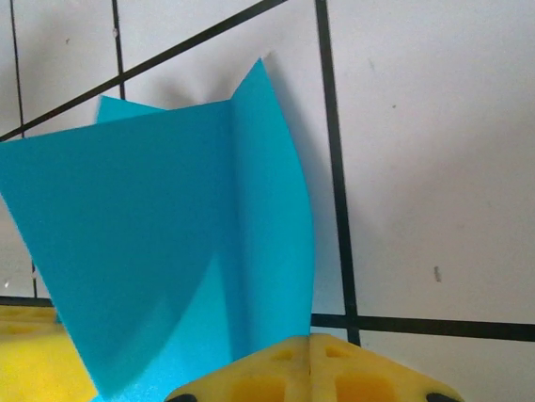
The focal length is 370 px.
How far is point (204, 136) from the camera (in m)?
0.112
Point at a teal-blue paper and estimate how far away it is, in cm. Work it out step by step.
Position in the image: (164, 221)
Edge pixels: (53, 297), (303, 178)
Size in pixels = sqrt((303 - 53)**2 + (297 - 178)**2) = 277 px
Actual size ~ 7.2 cm
Depth = focal length * actual size / size in pixels = 370 * 7.2 / 277 = 9.6 cm
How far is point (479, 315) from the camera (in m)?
0.088
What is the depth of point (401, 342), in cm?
9.8
